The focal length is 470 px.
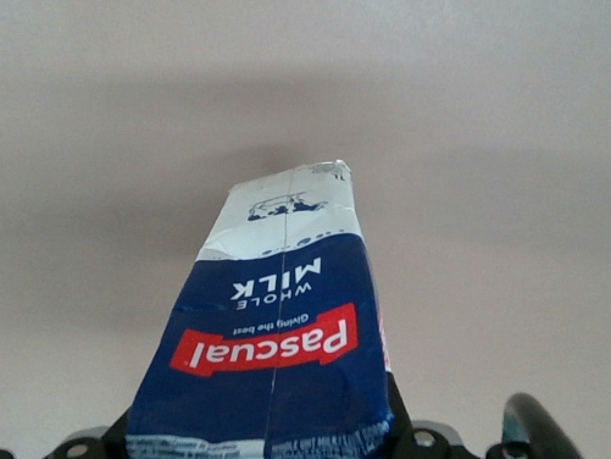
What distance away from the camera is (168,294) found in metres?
0.501

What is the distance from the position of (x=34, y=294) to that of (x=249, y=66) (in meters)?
0.344

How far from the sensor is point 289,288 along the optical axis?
0.516 feet

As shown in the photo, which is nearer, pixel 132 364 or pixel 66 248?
pixel 66 248

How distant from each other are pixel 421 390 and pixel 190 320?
1.430 ft

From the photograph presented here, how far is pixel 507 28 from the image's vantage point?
0.378m

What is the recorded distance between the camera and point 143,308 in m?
0.509

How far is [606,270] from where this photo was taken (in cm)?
45.3

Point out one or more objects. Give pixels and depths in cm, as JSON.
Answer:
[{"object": "carton", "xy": [278, 339], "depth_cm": 13.3}]

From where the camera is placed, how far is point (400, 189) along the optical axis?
43.8 cm

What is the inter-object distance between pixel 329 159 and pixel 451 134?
110 mm

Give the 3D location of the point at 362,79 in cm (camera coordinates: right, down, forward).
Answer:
(4.9, -12.9, 40.2)

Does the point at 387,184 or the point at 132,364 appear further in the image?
the point at 132,364

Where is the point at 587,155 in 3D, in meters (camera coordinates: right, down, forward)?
(0.249, -0.065, 0.413)

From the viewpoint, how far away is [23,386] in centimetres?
56.5

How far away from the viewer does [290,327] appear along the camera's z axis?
0.451 ft

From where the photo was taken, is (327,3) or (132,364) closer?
(327,3)

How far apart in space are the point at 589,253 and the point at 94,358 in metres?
0.536
